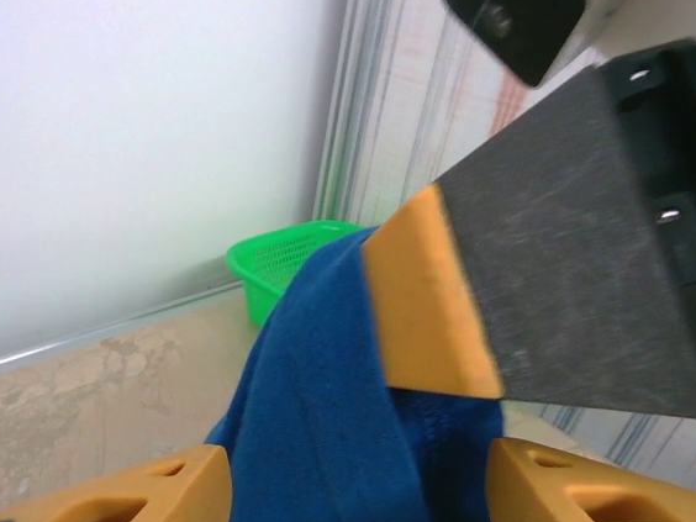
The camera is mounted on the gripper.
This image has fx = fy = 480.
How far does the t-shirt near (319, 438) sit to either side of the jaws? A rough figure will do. Left 7 millimetres.
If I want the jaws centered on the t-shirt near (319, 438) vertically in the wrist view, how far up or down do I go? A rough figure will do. Up 7 millimetres.
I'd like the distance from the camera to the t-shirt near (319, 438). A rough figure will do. 90 millimetres.
